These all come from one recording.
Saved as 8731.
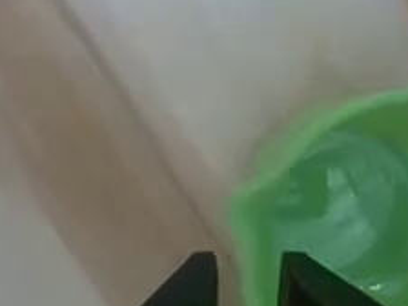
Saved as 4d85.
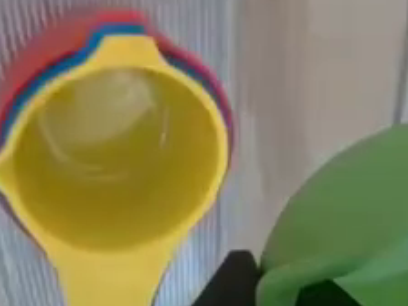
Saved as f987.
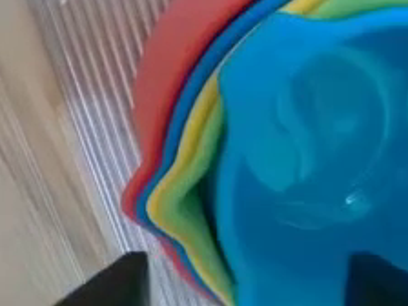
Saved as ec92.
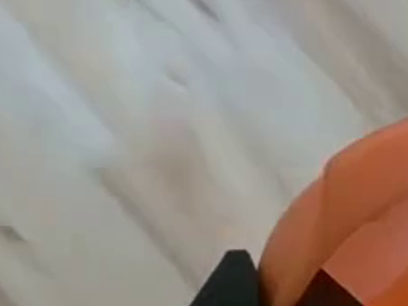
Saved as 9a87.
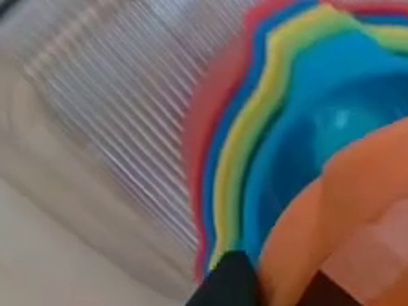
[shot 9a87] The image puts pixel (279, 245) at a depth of 10 centimetres.
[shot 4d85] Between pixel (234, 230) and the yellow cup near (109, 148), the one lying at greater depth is pixel (234, 230).
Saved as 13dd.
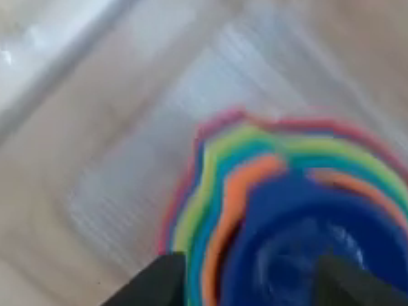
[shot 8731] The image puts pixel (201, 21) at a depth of 16 centimetres.
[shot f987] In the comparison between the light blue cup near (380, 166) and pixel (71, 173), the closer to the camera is the light blue cup near (380, 166).
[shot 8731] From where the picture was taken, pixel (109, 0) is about 15 centimetres away.
